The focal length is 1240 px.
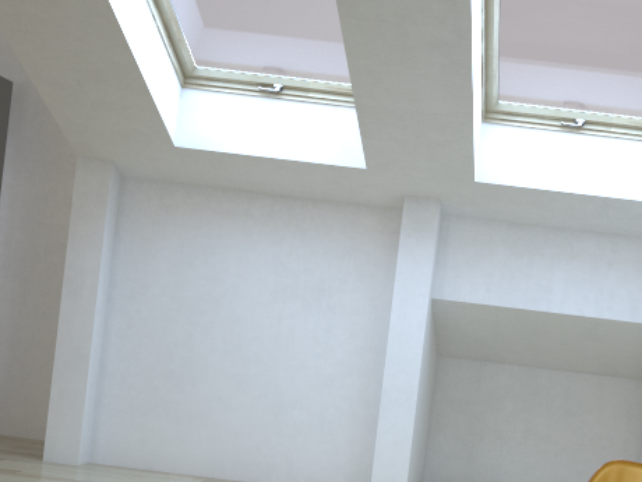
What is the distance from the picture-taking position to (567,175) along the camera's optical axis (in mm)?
6607

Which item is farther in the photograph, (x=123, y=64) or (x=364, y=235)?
(x=364, y=235)

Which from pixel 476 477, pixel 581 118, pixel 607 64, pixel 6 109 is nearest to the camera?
pixel 607 64

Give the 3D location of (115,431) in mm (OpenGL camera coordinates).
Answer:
(-1174, -1099, -7326)

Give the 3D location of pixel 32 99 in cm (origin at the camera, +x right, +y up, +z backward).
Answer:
(-182, 88, -849)

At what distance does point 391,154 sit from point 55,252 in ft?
9.08

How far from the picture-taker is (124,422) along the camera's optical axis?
7321mm

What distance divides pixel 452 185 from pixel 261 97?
1133mm

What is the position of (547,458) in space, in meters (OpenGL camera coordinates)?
(1.43, -1.38, -7.69)

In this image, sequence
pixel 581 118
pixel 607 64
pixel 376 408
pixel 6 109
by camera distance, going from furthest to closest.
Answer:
pixel 6 109
pixel 376 408
pixel 581 118
pixel 607 64

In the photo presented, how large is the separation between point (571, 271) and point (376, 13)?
2.15 metres

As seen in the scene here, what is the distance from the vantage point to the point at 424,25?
5.55 m

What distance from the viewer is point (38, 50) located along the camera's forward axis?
6402 millimetres

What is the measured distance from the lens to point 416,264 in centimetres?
694

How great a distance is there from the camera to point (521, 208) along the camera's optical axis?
6.86 m

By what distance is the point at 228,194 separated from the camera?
24.1ft

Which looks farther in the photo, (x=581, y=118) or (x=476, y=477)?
(x=476, y=477)

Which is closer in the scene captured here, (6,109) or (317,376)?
(317,376)

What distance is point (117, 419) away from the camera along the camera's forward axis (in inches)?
289

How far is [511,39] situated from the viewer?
20.2 feet

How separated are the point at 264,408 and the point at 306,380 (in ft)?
0.95

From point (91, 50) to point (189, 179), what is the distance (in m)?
1.21

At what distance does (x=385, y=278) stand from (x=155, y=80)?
5.40 feet
